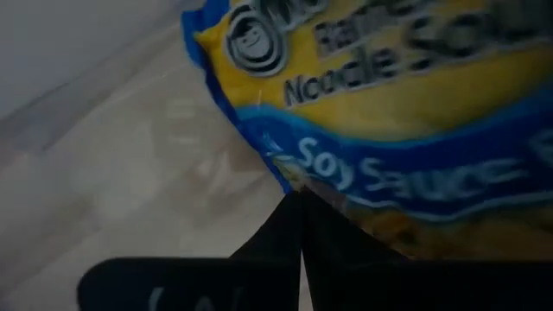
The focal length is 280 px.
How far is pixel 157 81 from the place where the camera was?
115 millimetres

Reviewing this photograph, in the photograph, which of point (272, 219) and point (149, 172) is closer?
point (272, 219)

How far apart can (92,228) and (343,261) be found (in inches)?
5.19

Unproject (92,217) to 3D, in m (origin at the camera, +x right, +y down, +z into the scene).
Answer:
(-0.090, 0.029, 0.134)

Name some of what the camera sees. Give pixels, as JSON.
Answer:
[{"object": "blue packet", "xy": [389, 112]}]

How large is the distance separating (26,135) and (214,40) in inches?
3.70

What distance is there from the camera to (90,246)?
14.0 cm

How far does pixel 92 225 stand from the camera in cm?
13.6

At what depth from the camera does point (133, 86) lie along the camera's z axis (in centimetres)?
11.5

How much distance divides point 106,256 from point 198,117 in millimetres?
89

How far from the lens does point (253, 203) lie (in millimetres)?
137

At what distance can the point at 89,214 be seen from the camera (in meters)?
0.134

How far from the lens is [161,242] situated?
142 millimetres

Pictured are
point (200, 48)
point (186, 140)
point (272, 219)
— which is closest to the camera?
point (272, 219)

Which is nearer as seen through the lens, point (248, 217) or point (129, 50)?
point (129, 50)

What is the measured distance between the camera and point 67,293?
0.489ft

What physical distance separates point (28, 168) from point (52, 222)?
0.093ft

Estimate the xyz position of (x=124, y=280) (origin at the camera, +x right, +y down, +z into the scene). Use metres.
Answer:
(-0.019, 0.015, 0.034)
